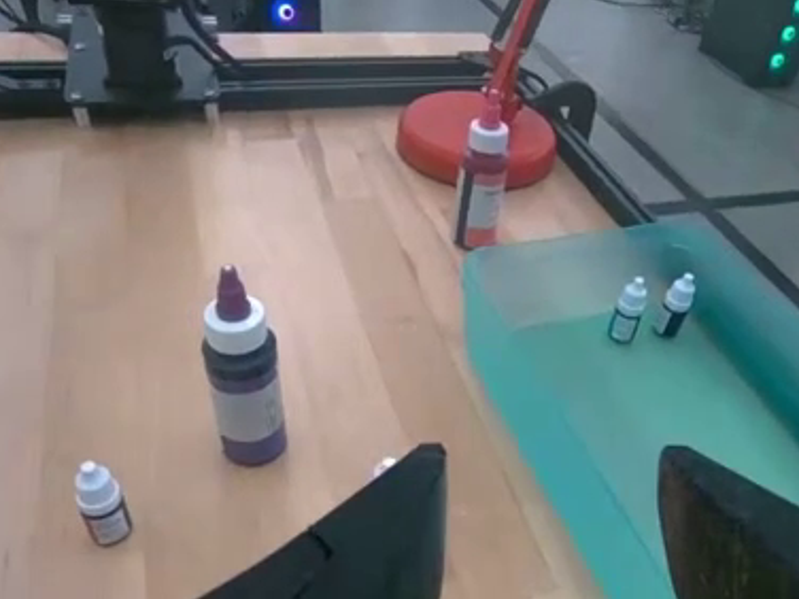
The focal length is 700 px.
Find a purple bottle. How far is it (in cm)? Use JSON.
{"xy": [241, 340], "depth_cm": 31.5}
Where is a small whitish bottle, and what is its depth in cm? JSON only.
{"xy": [670, 313], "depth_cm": 48.0}
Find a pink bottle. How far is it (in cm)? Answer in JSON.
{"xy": [481, 179], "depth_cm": 49.7}
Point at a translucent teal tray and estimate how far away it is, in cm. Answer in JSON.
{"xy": [746, 391], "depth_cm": 46.2}
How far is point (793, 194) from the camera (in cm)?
246.4
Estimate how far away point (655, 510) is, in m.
0.387
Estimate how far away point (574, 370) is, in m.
0.458
